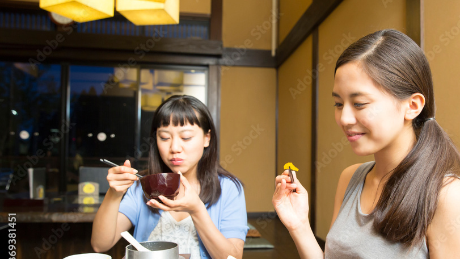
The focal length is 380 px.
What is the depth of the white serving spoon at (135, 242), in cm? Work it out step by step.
Edge pixels: (122, 232), (144, 251)
Real size across the view ≈ 9.3 cm
Apparent size = √((144 − 122)² + (251 − 232)²) = 29 px
Distance from the camera = focal length × real size ÷ apparent size = 380 × 9.3 ÷ 29 = 121.9 cm
